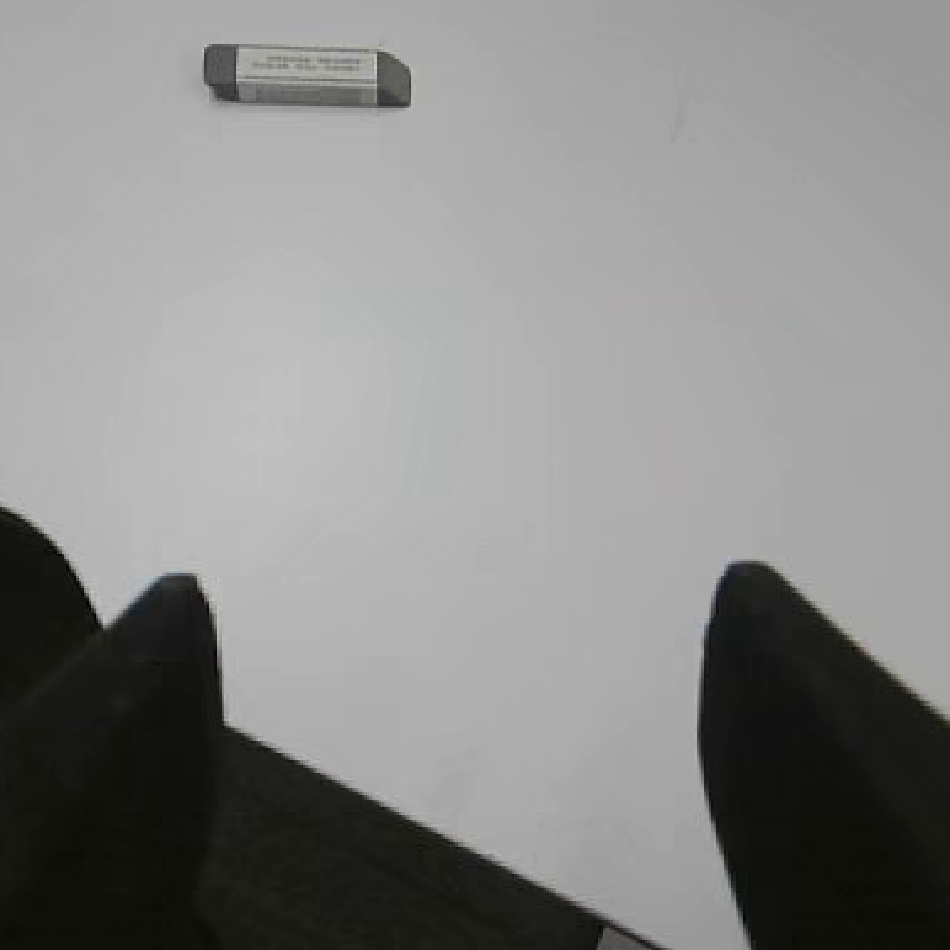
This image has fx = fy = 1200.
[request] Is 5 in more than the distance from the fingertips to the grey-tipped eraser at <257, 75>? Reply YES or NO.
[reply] NO
